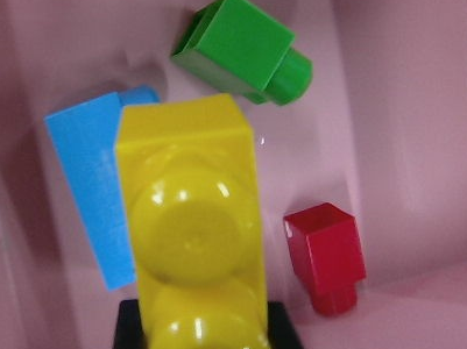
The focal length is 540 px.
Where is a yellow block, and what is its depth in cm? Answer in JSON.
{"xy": [185, 154], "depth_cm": 13.6}
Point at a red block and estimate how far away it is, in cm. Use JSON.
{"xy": [323, 233], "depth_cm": 30.2}
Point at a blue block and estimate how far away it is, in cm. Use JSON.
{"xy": [83, 130], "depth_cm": 26.9}
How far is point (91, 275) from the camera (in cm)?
31.0
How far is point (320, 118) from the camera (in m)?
0.328
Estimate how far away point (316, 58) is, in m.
0.323
